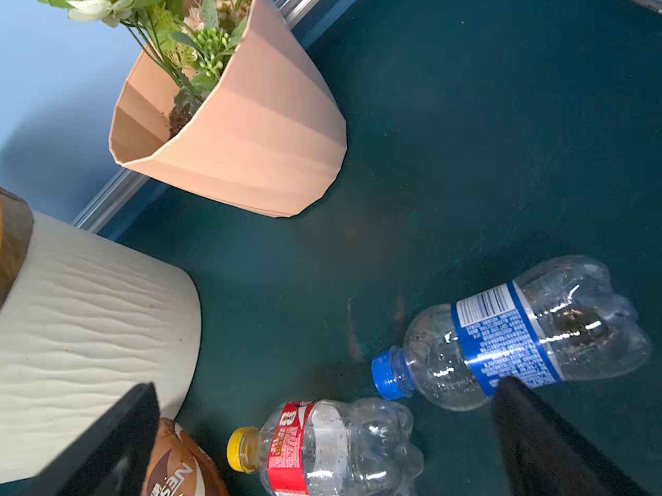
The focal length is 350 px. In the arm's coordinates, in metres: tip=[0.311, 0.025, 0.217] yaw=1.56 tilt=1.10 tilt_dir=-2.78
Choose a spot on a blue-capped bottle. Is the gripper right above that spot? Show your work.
Blue-capped bottle: pixel (546, 329)
Going straight down, the gripper lands at: (467, 404)
Offset right in the image ~ 0.053 m
Offset up in the image ~ 0.033 m
Image right, in the arm's axes = (cos(yaw), sin(yaw)) = (cos(1.56), sin(1.56)) = (0.011, 1.000)
Image up, in the arm's axes = (-sin(yaw), cos(yaw)) = (-1.000, 0.011)
Move = offset right * image right + offset up * image up = 0.053 * (0.011, 1.000) + 0.033 * (-1.000, 0.011) = (-0.032, 0.053) m
Goal = tip + move = (0.311, 0.025) + (-0.032, 0.053) = (0.279, 0.078) m
Length of the move = sqrt((-0.032)**2 + 0.053**2) = 0.062 m
Lined up (within 0.02 m)? 0.062 >= 0.02, so no
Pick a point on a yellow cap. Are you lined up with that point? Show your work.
Yellow cap: pixel (234, 451)
Going straight down, the gripper lands at: (467, 404)
Offset right in the image ~ -0.192 m
Offset up in the image ~ -0.030 m
Image right, in the arm's axes = (cos(yaw), sin(yaw)) = (cos(1.56), sin(1.56)) = (0.011, 1.000)
Image up, in the arm's axes = (-sin(yaw), cos(yaw)) = (-1.000, 0.011)
Move = offset right * image right + offset up * image up = -0.192 * (0.011, 1.000) + (-0.030) * (-1.000, 0.011) = (0.028, -0.192) m
Goal = tip + move = (0.311, 0.025) + (0.028, -0.192) = (0.339, -0.167) m
Length of the move = sqrt(0.028**2 + (-0.192)**2) = 0.194 m
Lined up (within 0.02 m)? 0.194 >= 0.02, so no
